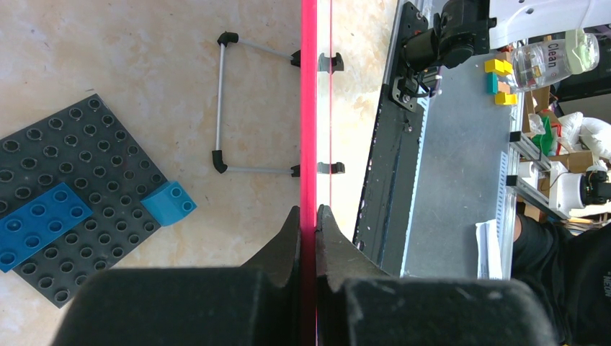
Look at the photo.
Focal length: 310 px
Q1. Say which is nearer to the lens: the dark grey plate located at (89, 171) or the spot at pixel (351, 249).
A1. The nearer one is the spot at pixel (351, 249).

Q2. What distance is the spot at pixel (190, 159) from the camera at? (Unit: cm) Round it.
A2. The spot at pixel (190, 159) sits about 32 cm away.

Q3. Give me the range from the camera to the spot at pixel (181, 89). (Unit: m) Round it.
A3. It's 0.32 m away.

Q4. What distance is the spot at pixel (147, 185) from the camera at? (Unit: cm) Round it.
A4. I'd estimate 29 cm.

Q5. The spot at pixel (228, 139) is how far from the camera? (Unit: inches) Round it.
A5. Somewhere near 14 in.

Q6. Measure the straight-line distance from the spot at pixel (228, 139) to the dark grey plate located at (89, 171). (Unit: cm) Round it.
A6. Roughly 14 cm.

